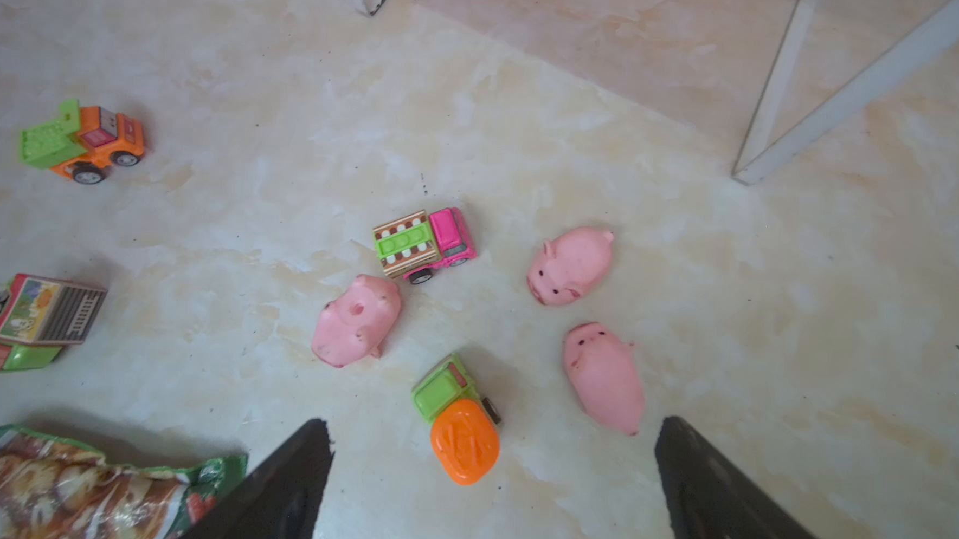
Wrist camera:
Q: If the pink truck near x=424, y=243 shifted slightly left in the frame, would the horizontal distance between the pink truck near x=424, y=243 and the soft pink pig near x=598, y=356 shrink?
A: No.
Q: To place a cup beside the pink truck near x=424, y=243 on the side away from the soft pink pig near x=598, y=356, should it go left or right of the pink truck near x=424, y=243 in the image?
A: Left.
